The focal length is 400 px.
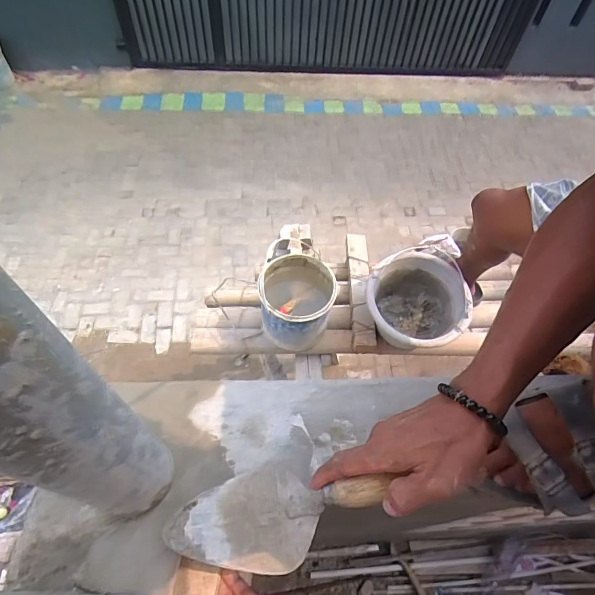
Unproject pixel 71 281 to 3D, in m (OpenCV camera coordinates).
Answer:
(-1.452, -0.106, 2.594)

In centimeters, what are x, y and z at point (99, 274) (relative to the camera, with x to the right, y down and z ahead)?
(-125.6, -14.8, 256.5)

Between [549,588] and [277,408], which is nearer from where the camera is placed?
[277,408]

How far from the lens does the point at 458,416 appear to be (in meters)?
0.305

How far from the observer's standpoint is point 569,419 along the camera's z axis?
16.22 inches

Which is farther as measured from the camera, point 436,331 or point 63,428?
point 436,331

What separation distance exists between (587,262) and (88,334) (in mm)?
2478

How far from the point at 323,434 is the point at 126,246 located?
2.573 meters

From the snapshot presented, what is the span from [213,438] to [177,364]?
2042 millimetres

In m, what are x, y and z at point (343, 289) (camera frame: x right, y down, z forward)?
(0.128, -0.023, 1.129)

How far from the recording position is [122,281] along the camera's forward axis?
2.553 metres

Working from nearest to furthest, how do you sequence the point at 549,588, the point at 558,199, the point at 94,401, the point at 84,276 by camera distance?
1. the point at 94,401
2. the point at 558,199
3. the point at 549,588
4. the point at 84,276

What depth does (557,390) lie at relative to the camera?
43.5cm

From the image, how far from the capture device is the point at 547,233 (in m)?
0.352

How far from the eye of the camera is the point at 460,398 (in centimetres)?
30.9

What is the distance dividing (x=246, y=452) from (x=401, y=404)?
0.186m

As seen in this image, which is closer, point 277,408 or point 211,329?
point 277,408

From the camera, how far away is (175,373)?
92.56 inches

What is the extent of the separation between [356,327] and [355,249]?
0.251 m

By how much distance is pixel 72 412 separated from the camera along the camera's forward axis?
212mm

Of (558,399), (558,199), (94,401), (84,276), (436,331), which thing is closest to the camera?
(94,401)

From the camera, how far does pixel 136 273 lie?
2.588m

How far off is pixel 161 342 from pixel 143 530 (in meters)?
2.117
